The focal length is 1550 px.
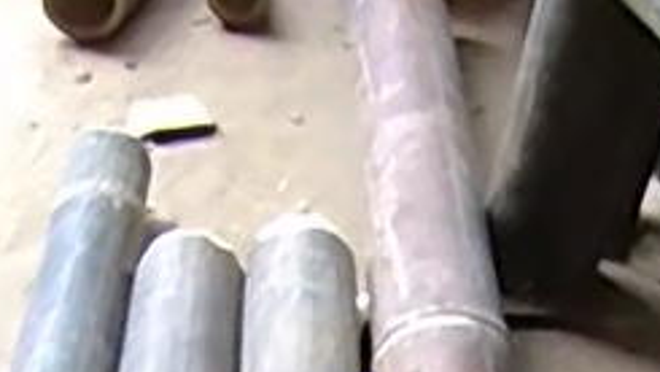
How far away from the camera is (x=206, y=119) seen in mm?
1142

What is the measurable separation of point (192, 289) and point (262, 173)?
0.221m

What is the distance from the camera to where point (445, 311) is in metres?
0.822

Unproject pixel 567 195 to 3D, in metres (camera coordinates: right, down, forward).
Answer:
(0.138, 0.005, 0.931)

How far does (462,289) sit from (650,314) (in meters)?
0.176

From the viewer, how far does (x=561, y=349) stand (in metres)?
0.930

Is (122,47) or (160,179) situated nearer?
(160,179)

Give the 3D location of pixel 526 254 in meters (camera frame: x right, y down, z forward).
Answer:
(0.116, 0.041, 0.939)

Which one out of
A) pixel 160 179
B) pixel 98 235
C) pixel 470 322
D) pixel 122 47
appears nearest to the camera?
pixel 470 322

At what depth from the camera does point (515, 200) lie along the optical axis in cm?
93.6

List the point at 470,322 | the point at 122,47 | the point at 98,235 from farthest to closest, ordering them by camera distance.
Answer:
the point at 122,47 > the point at 98,235 > the point at 470,322

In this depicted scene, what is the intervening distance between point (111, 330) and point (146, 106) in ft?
1.091

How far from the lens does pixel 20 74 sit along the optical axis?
1.186 metres

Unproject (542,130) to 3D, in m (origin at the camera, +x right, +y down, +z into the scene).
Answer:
(0.120, -0.032, 0.899)

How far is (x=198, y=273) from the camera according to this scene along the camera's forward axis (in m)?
0.875

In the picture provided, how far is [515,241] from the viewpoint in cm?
93.7

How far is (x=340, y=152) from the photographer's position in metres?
1.098

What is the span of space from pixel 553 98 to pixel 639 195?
16.3 centimetres

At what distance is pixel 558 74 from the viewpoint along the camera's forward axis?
880mm

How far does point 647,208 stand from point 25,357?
0.441 m

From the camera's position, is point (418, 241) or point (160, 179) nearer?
point (418, 241)

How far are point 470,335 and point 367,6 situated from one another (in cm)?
42.4

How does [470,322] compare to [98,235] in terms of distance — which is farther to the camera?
[98,235]
